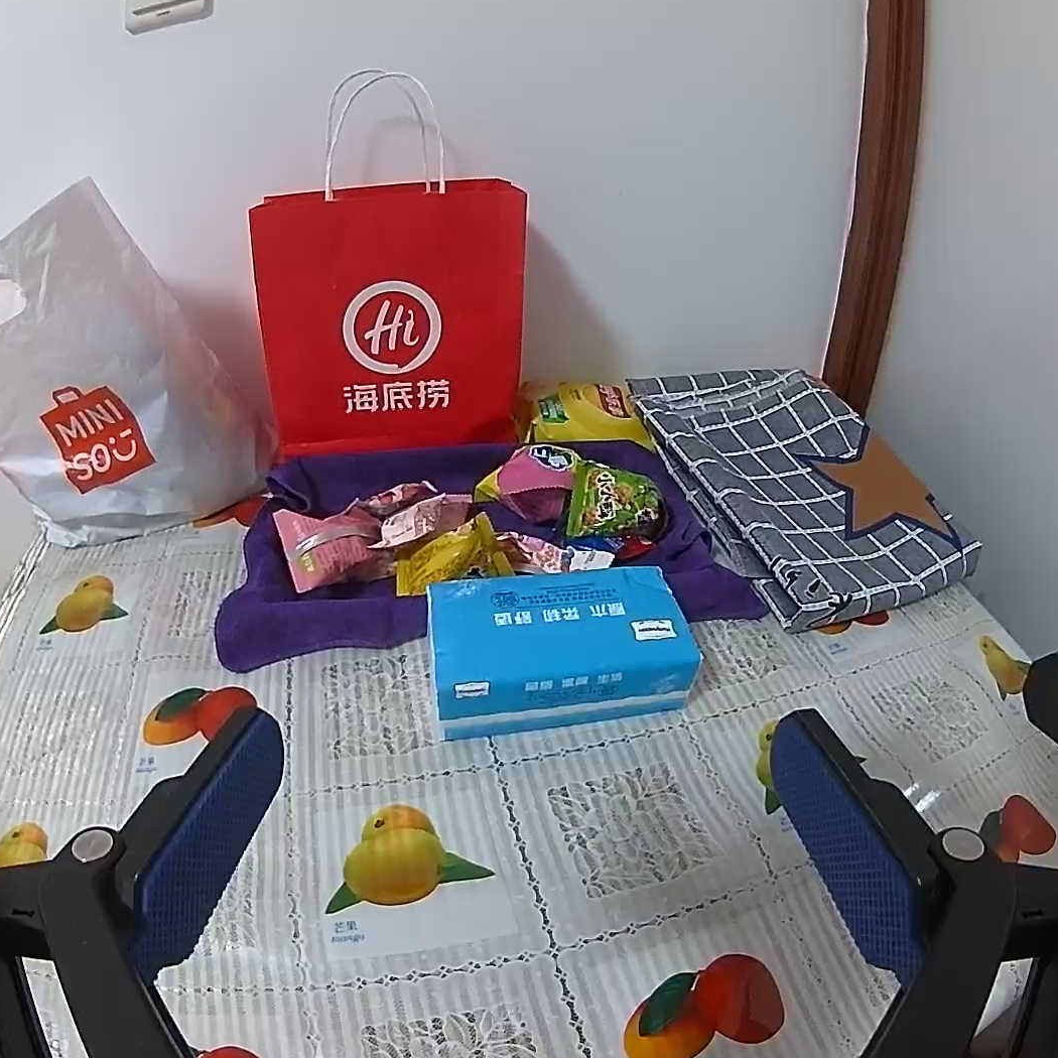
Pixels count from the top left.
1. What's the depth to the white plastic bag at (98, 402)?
about 41.2 cm
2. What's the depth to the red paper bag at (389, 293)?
about 48.0 cm
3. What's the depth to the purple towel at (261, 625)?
about 38.8 cm
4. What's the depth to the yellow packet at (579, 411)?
about 62.3 cm
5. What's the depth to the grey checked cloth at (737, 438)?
about 61.8 cm
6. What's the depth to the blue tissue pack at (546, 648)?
about 34.6 cm
